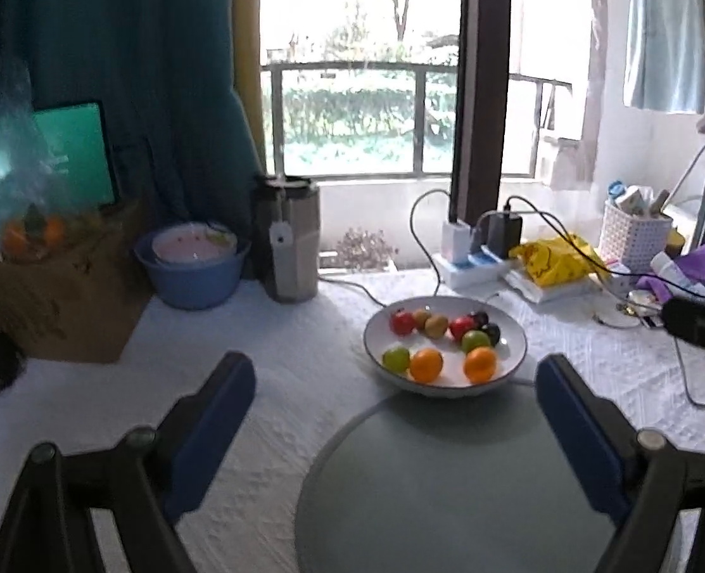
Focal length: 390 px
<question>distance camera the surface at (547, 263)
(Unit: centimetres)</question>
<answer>Around 50.2 cm.</answer>
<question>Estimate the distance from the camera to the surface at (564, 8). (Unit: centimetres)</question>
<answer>Around 157.8 cm.</answer>
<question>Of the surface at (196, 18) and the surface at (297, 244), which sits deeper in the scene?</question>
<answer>The surface at (297, 244).</answer>
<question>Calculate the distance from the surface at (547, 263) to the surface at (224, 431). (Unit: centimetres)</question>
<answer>Around 51.4 cm.</answer>
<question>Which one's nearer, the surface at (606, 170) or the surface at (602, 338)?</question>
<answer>The surface at (602, 338).</answer>
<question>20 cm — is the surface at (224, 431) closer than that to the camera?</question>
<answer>Yes.</answer>
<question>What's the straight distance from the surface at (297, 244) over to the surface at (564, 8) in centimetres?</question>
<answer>Around 229.4 cm.</answer>
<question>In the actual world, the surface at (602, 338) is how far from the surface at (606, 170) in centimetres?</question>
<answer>Around 213.5 cm.</answer>
